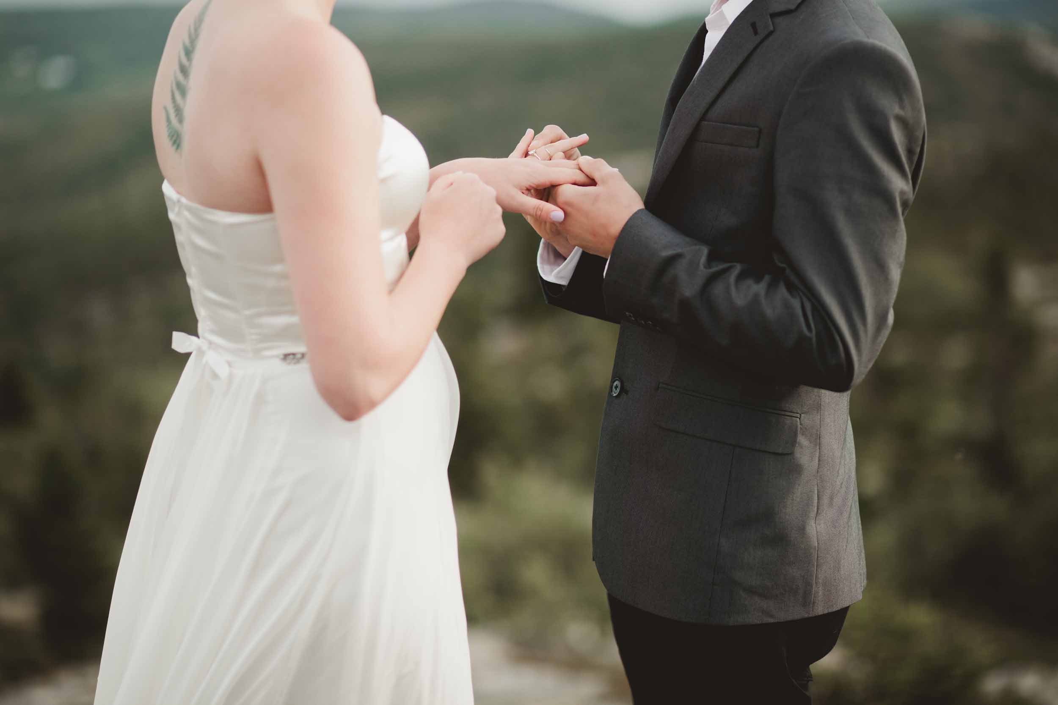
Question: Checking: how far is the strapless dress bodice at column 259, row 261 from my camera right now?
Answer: 114.2 cm

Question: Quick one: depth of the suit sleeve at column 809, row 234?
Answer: 114.6 cm

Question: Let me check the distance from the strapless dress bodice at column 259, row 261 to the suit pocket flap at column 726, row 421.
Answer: 52.0 cm

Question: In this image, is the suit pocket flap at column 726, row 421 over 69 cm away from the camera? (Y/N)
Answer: Y

